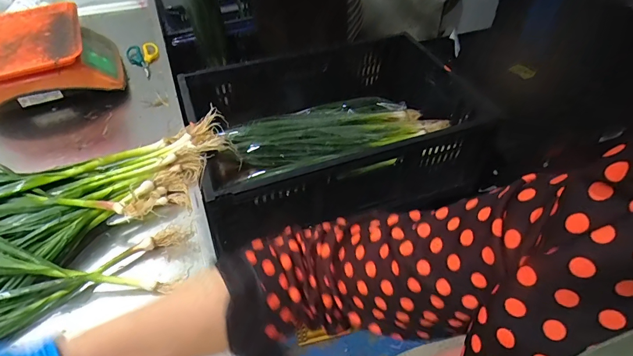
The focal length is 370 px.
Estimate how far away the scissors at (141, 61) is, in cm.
92.4
